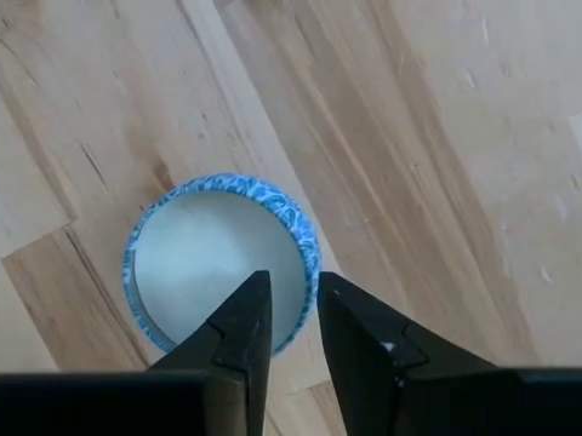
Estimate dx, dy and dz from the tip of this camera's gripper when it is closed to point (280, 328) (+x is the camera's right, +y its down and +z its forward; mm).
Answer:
(-6, 15, 8)

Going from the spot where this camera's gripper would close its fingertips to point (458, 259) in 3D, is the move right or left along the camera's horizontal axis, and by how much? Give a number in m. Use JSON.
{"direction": "right", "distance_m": 0.056}

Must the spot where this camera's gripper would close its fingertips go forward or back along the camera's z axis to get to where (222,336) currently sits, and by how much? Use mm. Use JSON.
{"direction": "back", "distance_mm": 43}

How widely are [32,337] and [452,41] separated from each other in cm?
20.5

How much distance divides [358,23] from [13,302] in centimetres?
18.1

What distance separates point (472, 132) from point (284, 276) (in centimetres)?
8.1

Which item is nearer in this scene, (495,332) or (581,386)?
(581,386)

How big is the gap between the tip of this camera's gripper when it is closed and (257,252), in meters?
0.02

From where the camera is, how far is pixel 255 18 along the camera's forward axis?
5.46 inches

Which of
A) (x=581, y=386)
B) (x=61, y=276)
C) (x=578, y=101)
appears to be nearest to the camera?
(x=581, y=386)

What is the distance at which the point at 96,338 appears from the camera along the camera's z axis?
163 mm

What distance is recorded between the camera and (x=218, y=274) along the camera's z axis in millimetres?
117

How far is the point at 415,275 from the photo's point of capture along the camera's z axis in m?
0.15

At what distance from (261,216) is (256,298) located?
3.5 centimetres

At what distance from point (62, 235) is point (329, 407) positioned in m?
0.13

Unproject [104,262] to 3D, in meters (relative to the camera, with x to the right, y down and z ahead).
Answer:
(-0.077, 0.018, 0.158)

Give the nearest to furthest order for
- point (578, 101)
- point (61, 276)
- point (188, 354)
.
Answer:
point (188, 354) < point (578, 101) < point (61, 276)

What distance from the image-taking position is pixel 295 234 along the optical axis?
113 millimetres

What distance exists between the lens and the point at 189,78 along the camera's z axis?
0.14m

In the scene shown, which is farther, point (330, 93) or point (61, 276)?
point (61, 276)

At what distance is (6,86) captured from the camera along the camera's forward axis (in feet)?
0.50

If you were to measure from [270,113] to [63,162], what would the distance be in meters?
0.09

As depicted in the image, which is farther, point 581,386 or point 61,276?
point 61,276

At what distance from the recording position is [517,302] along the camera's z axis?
0.471ft

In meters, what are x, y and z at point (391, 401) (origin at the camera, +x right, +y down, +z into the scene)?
(0.015, 0.029, 0.062)

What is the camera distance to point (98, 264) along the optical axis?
0.519 ft

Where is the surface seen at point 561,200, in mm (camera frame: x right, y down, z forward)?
(91, -6, 138)
